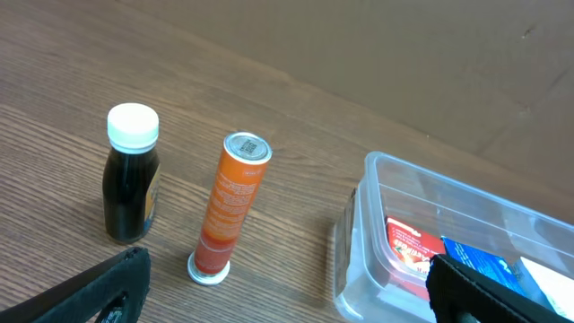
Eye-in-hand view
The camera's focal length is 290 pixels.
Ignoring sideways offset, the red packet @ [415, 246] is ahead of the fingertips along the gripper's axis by 0.16m.
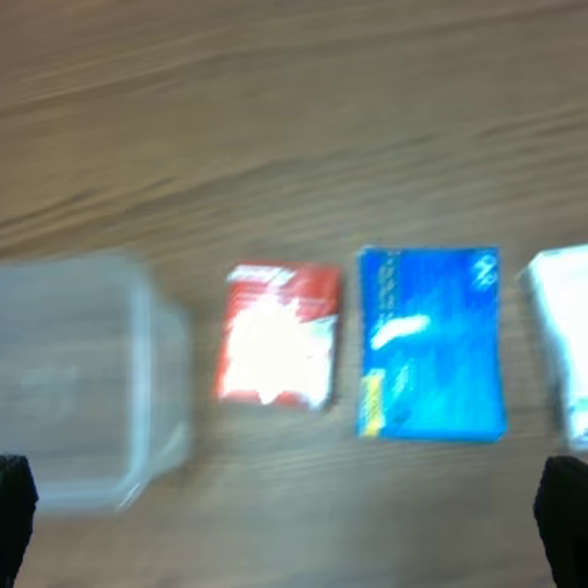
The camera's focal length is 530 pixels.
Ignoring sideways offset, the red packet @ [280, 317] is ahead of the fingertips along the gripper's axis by 0.22m.
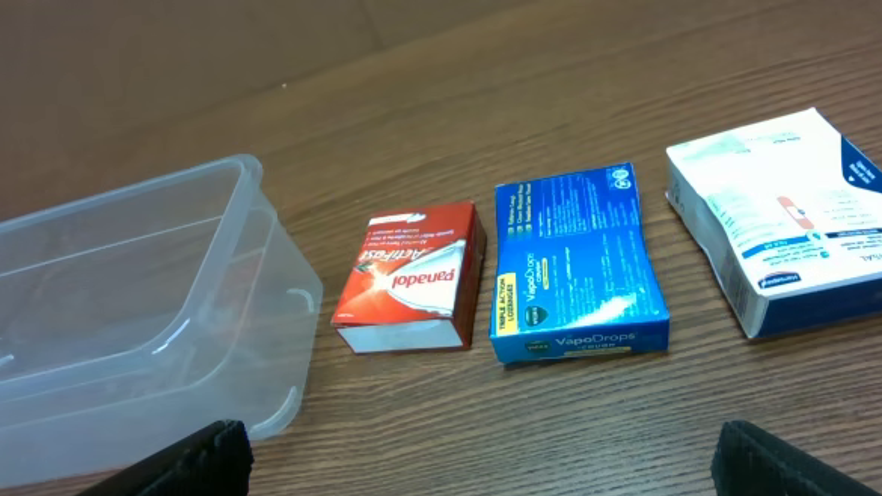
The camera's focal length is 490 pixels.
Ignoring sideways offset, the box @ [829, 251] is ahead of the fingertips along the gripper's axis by 0.12m.
